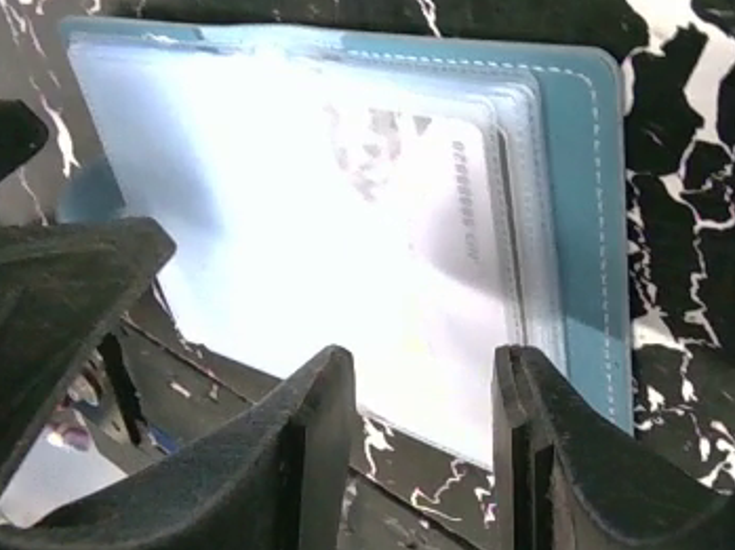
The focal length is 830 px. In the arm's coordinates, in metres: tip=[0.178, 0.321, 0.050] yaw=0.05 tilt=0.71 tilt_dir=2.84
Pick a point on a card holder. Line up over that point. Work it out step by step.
Card holder: at (396, 197)
Spot straight below the gripper: (501, 293)
Error right in the image ~ -0.025 m
Error up in the image ~ 0.013 m
Image right, in the arm's axes = (cos(yaw), sin(yaw)) = (cos(0.05), sin(0.05)) = (0.999, 0.050)
Image up, in the arm's axes = (-sin(yaw), cos(yaw)) = (-0.050, 0.999)
Move = error right * image right + error up * image up = -0.025 * (0.999, 0.050) + 0.013 * (-0.050, 0.999) = (-0.026, 0.012) m
New position = tip + move = (0.178, 0.321) + (-0.026, 0.012) = (0.152, 0.333) m
Length of the move = sqrt((-0.026)**2 + 0.012**2) = 0.029 m
Lined up before moving (within 0.02 m)? 0.029 >= 0.02, so no
